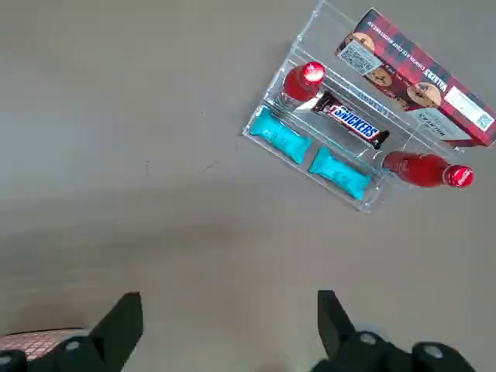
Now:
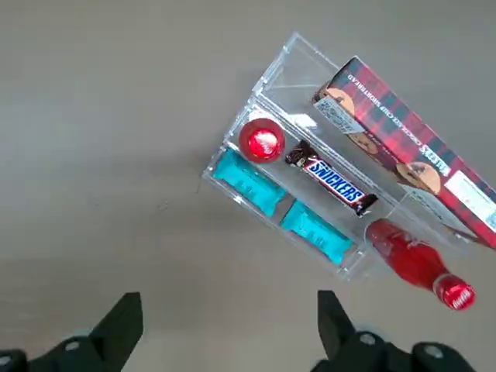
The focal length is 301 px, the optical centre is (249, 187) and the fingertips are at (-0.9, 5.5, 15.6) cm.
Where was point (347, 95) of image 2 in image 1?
[368, 37]
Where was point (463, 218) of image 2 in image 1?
[460, 122]
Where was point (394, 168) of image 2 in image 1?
[404, 93]
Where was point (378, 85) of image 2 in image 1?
[390, 28]
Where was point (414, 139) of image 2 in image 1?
[419, 65]
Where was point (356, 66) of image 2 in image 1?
[373, 15]
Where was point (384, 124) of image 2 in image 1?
[396, 55]
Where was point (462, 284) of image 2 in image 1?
[463, 168]
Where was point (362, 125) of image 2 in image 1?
[380, 59]
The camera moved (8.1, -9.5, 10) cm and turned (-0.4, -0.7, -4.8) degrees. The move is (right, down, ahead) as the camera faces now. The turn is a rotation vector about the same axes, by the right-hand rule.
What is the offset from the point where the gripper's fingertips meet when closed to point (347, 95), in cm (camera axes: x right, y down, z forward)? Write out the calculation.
In image 1: (368, 37)
Lens distortion: small
Corrected for the turn = (368, 37) rotated by (0.4, 0.7, 4.8) degrees = (385, 44)
Parallax in y = 44 − 95 = -51 px
Pixels from centre = 44 − 187 = -143 px
Depth = (focal length × move down − pixels from centre × move ahead) ÷ parallax = (301 × (-9.5) − (-143) × 10) ÷ (-51) = (-2859.5 − (-1430)) ÷ (-51) = -1429.5 ÷ (-51) = 28.0 cm
Right of the camera = (x − centre x) × depth ÷ focal length = (347 − 249) × 28.0 ÷ 301 = 9.1 cm
Down from the camera = (y − centre y) × depth ÷ focal length = (95 − 187) × 28.0 ÷ 301 = -8.6 cm
From the fingertips = (right, down, depth) − fingertips = (9.1, -8.6, 28.0) − (-0.9, 5.5, 15.6) = (10.0, -14.1, 12.4) cm
Between the fingers? no
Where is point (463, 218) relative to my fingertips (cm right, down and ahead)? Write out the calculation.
In image 1: (460, 122)
Lens distortion: small
Corrected for the turn = (460, 122) rotated by (0.4, 0.7, 4.8) degrees = (471, 137)
Parallax in y = 137 − 218 = -81 px
Pixels from centre = 137 − 187 = -50 px
Depth = (focal length × move down − pixels from centre × move ahead) ÷ parallax = (301 × (-9.5) − (-50) × 10) ÷ (-81) = (-2859.5 − (-500)) ÷ (-81) = -2359.5 ÷ (-81) = 29.1 cm
Right of the camera ≈ 21.0 cm
Down from the camera ≈ 3.0 cm
From the fingertips = (right, down, depth) − fingertips = (21.0, 3.0, 29.1) − (-0.9, 5.5, 15.6) = (21.9, -2.5, 13.5) cm
Between the fingers? no
